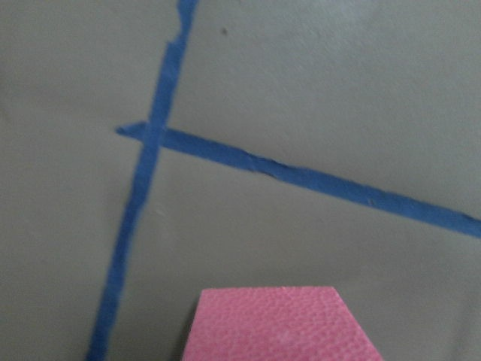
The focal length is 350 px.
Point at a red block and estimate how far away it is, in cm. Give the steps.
Position in the image: (263, 323)
Endpoints: (193, 323), (358, 323)
Apparent size = 358 − 193 = 165 px
True size ≈ 6.0 cm
Distance from the camera = focal length × true size / apparent size = 350 × 6.0 / 165 = 12.7 cm
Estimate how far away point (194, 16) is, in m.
0.17
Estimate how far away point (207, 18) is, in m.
0.17
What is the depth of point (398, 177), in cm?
17.6
